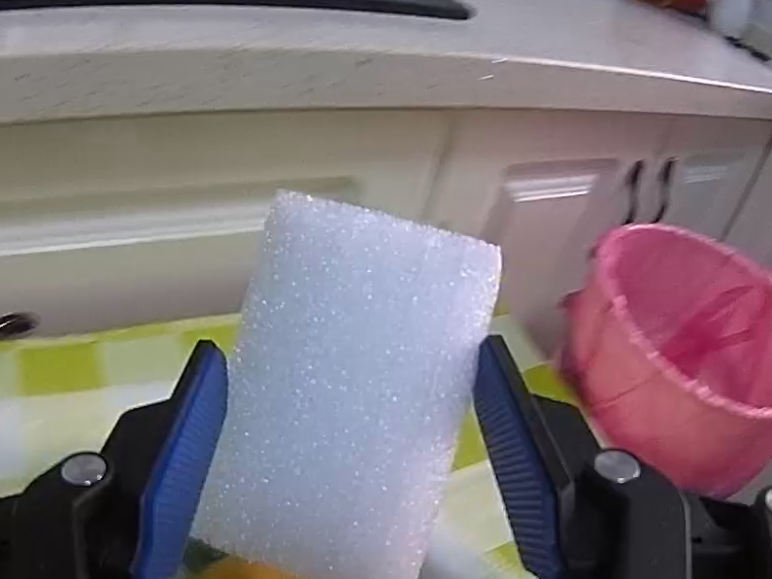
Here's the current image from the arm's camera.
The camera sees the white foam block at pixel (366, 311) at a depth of 11.7 cm.
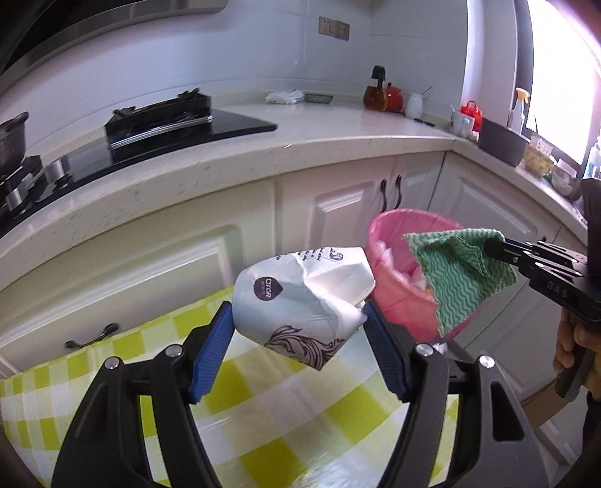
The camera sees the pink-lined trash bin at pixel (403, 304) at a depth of 28.1 cm.
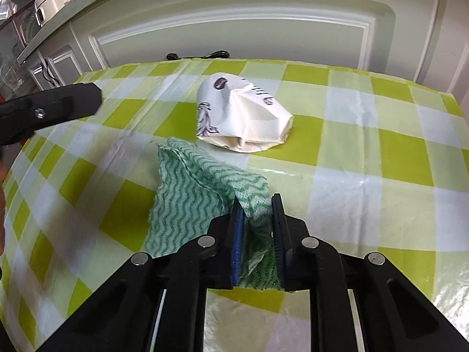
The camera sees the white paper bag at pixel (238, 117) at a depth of 16.0 cm.
